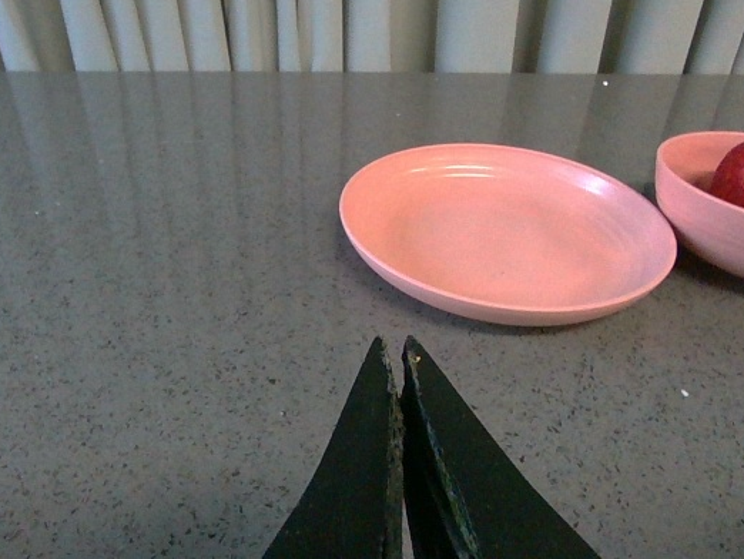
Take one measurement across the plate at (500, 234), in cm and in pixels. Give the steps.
Actual size ≈ 18.5 cm
Edge pixels: (339, 202), (670, 268)
Apparent size = √((670 − 339)² + (268 − 202)²) = 338 px
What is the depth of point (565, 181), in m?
0.398
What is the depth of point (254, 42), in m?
0.686
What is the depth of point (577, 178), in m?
0.394
